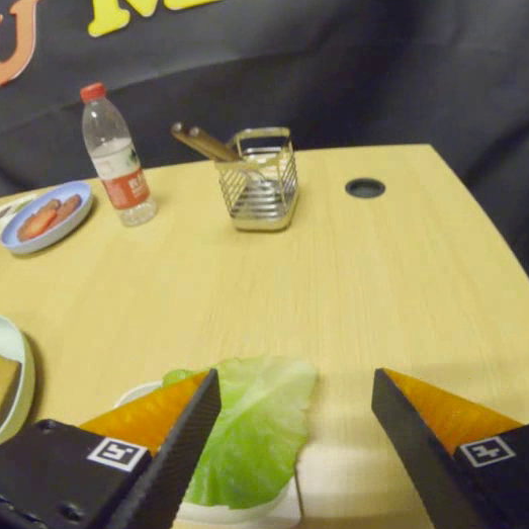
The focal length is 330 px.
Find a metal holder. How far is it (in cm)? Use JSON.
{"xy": [270, 158], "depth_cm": 34.1}
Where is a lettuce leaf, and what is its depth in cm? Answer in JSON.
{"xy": [261, 469], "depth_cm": 15.0}
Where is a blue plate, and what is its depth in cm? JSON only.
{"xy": [76, 188], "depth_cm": 53.1}
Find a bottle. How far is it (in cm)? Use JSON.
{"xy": [108, 141], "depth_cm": 35.1}
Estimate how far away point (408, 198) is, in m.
0.418
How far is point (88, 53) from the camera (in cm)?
53.2
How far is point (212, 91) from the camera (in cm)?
62.3
